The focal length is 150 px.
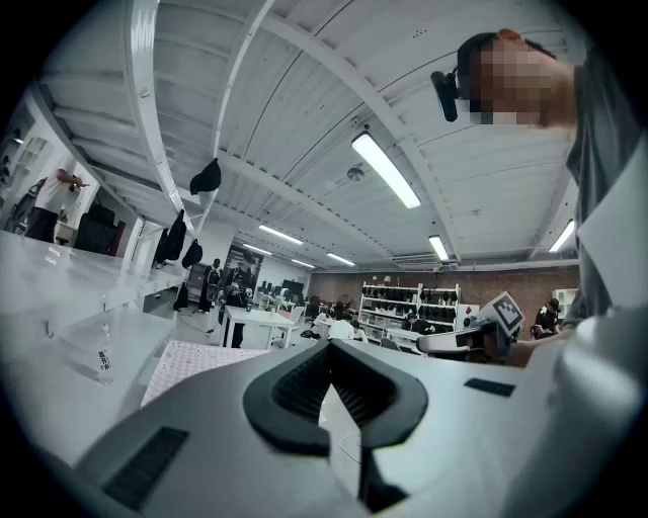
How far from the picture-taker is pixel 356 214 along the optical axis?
109.59 inches

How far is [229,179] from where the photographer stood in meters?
2.38

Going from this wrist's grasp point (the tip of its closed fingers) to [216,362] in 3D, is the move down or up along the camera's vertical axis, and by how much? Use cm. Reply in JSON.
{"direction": "down", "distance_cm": 52.4}

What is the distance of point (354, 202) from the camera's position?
246.6 cm

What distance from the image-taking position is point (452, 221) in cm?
211.5

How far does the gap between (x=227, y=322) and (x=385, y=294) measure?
3.79 metres

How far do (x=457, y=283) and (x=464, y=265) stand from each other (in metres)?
0.47

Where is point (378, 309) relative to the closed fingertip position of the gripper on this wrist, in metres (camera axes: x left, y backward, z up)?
(-1.482, -3.958, -1.326)

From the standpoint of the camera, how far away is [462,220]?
2.00m

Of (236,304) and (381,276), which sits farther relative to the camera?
(381,276)

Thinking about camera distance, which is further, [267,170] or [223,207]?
[223,207]

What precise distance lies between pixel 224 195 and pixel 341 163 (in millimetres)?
2727

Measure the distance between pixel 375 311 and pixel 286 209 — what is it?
3.51 metres

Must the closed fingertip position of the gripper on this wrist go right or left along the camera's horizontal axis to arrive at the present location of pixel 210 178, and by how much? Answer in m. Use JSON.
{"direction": "left", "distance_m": 0.685}

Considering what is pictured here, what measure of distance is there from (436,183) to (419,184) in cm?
22.5

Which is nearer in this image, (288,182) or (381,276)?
(288,182)

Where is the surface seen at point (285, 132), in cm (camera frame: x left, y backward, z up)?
(46.8, -145.3, 150.3)

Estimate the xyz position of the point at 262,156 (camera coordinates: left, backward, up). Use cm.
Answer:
(89.0, -185.4, 148.8)

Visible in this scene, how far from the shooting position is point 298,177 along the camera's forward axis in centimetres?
218.4

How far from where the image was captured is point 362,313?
432.9cm

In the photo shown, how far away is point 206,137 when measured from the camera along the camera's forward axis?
57.5cm

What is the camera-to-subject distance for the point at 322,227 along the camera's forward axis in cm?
344.3

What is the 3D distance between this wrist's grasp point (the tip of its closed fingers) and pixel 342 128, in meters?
1.90

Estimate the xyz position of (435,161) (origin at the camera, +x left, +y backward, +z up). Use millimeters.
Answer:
(-1244, -1322, 1114)

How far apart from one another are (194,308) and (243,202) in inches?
111.33

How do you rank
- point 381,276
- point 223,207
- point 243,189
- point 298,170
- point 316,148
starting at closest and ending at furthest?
point 316,148 < point 298,170 < point 243,189 < point 223,207 < point 381,276

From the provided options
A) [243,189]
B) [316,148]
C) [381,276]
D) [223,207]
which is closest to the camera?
[316,148]
